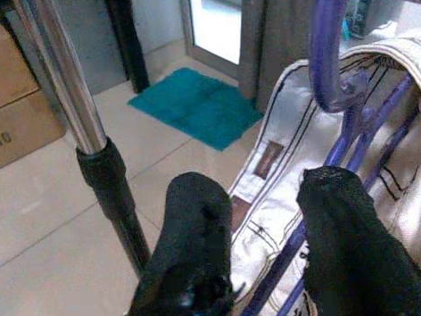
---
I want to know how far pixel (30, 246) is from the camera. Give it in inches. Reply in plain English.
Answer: Measured from the camera, pixel (30, 246) is 40.7 inches away.
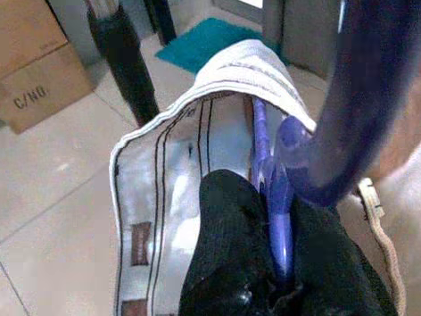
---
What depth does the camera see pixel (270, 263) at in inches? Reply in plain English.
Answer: From the viewpoint of this photo, pixel (270, 263) is 2.5 inches away.
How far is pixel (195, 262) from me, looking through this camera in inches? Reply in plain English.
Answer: The distance between the lens and pixel (195, 262) is 2.6 inches.
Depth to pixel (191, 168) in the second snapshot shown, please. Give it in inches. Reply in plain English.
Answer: The camera's distance to pixel (191, 168) in the second snapshot shown comes out to 6.7 inches.
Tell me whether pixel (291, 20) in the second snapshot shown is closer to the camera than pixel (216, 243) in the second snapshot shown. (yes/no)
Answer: No
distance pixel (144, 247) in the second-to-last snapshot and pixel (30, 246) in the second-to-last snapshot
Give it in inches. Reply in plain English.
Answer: The vector from pixel (144, 247) in the second-to-last snapshot to pixel (30, 246) in the second-to-last snapshot has a length of 33.3 inches.
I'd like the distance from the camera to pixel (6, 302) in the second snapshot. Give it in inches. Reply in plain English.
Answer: The range from the camera to pixel (6, 302) in the second snapshot is 35.7 inches.
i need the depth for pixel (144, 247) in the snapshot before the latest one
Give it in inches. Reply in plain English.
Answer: Pixel (144, 247) in the snapshot before the latest one appears at a camera distance of 13.0 inches.
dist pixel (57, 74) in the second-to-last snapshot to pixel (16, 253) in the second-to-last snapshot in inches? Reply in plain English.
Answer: The distance from pixel (57, 74) in the second-to-last snapshot to pixel (16, 253) in the second-to-last snapshot is 38.2 inches.
